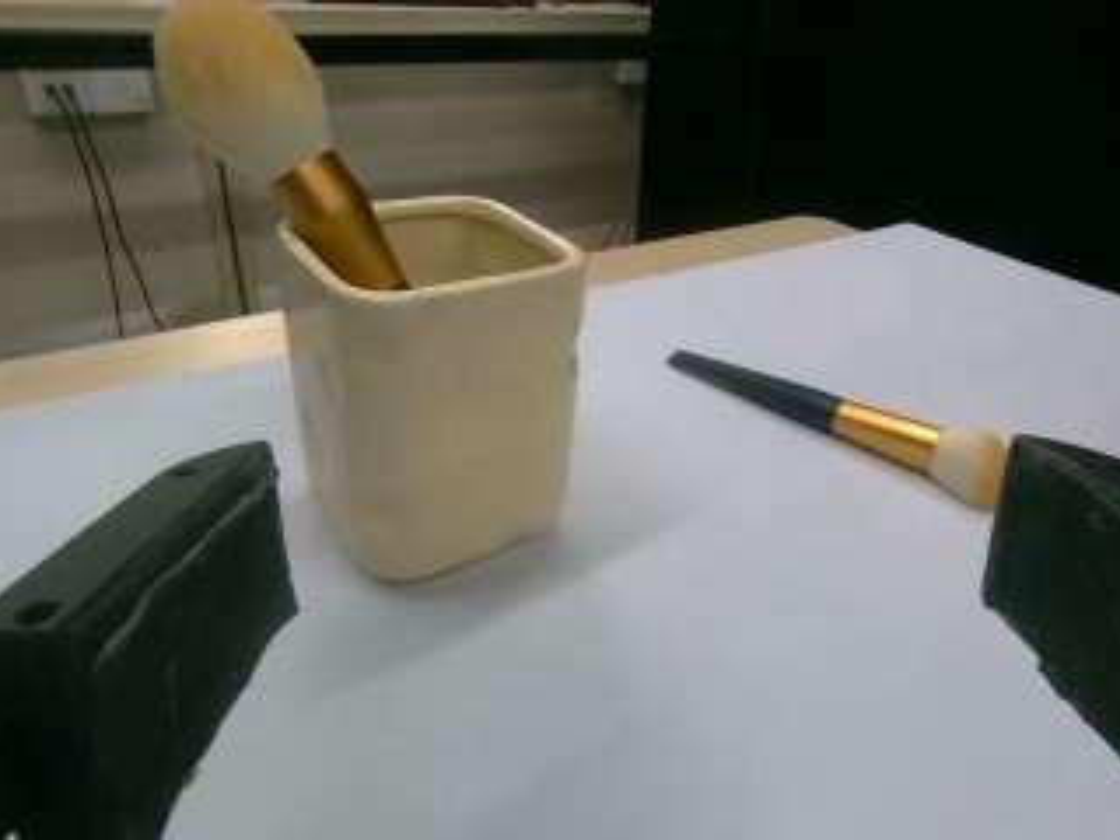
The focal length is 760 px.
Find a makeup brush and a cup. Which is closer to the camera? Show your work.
Makeup brush: pixel (953, 456), depth ≈ 32.2 cm
Cup: pixel (432, 365), depth ≈ 21.4 cm
Compare the depths: 21.4 < 32.2
Answer: cup
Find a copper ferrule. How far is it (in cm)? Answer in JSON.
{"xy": [320, 194], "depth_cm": 22.8}
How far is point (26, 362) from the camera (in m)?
0.41
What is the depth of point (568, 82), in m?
1.70
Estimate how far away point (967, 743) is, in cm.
22.3
